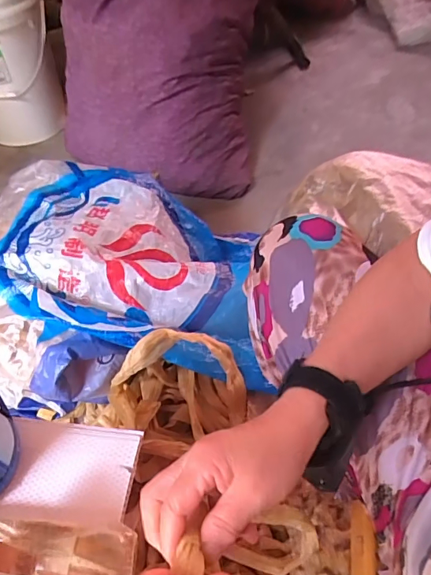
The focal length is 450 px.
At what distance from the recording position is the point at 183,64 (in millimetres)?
1111

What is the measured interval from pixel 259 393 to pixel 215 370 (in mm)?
73

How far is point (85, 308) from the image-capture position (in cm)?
64.4

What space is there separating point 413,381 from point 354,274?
112mm

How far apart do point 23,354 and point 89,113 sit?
711 millimetres

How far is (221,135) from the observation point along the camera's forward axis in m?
1.200

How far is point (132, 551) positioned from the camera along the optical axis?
0.292 meters

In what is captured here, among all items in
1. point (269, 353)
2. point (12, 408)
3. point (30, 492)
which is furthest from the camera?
point (12, 408)

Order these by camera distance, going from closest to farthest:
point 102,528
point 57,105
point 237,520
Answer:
point 237,520 → point 102,528 → point 57,105

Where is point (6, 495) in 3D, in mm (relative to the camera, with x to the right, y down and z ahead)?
(-170, 168, 340)

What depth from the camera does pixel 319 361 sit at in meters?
0.332

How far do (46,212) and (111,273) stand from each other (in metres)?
0.172

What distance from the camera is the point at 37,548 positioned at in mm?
293

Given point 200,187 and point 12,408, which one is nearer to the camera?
point 12,408

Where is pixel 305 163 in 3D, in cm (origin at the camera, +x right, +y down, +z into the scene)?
(24.5, -32.9, 132.3)

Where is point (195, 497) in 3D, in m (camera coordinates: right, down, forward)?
(-0.012, 0.131, 0.264)

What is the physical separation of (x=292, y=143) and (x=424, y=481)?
1143mm

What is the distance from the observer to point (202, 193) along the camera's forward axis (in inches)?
46.65

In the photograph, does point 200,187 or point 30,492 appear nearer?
point 30,492

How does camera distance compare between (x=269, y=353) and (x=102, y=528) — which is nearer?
(x=102, y=528)

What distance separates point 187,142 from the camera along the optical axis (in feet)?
3.791

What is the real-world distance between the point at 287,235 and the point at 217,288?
27.3cm

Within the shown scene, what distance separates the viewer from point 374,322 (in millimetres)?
355
